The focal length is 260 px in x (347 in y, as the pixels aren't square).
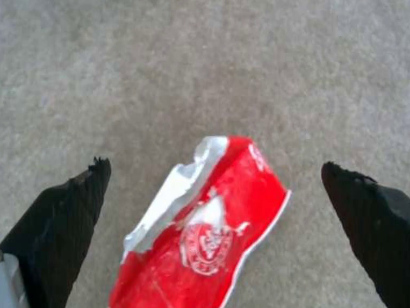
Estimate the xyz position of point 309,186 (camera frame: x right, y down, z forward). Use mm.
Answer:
(106, 25, 270)

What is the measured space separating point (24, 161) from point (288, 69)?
283 mm

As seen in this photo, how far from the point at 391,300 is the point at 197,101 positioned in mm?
217

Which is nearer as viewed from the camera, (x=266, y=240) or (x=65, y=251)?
(x=65, y=251)

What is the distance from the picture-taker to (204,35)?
0.30m

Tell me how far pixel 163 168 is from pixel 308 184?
0.15 m

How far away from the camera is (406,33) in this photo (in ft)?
1.24

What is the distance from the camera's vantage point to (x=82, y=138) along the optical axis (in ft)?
0.78

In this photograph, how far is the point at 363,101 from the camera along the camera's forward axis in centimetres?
32.2

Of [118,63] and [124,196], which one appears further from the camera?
[118,63]

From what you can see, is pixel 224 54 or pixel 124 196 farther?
pixel 224 54

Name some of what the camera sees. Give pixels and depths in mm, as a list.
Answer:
- red snack packet (201, 239): 191 mm

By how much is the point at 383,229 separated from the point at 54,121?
25.3 centimetres

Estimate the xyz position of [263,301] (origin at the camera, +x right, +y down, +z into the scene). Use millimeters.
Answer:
(51, 96, 225)

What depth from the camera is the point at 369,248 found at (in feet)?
0.30

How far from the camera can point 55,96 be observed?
24.6 centimetres

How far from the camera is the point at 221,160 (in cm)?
19.7

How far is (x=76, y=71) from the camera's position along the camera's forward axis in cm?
25.9
